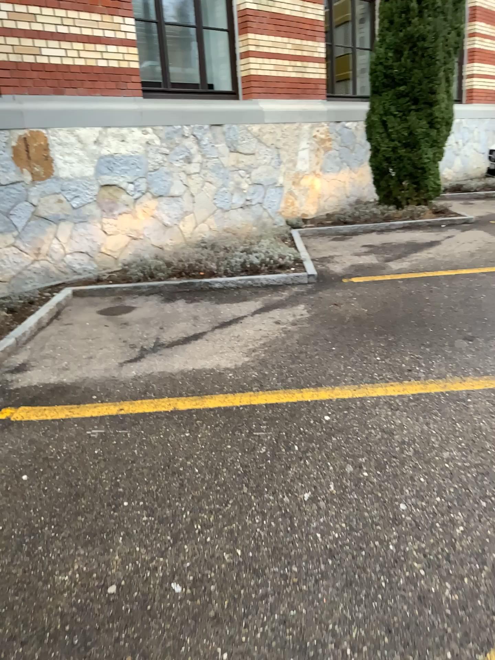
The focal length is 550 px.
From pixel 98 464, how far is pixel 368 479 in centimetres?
118

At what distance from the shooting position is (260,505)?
211 cm

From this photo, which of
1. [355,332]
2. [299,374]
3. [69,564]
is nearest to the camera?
[69,564]

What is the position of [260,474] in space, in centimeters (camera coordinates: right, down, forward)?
(6, 64, 230)

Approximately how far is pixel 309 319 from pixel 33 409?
205cm

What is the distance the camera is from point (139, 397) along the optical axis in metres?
3.08

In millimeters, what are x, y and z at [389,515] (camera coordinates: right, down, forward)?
(519, 700, 1990)

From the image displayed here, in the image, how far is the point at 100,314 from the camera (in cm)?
455

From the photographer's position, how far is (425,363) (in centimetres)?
321

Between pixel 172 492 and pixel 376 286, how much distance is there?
312 cm

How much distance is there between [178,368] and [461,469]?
5.91 ft

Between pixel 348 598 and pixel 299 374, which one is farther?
pixel 299 374

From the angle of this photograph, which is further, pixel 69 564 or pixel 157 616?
pixel 69 564

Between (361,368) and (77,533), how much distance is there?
6.00 feet

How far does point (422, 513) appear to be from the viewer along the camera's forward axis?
78.2 inches

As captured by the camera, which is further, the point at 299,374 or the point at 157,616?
the point at 299,374

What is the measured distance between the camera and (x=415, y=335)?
11.9 ft

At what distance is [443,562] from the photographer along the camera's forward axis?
5.79 feet

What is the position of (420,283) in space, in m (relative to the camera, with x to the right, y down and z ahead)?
(1.51, -0.34, 4.77)

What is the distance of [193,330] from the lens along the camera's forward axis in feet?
13.4

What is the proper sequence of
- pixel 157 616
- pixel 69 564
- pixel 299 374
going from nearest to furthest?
pixel 157 616 < pixel 69 564 < pixel 299 374

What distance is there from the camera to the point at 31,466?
8.05ft

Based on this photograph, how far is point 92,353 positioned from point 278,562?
234 cm
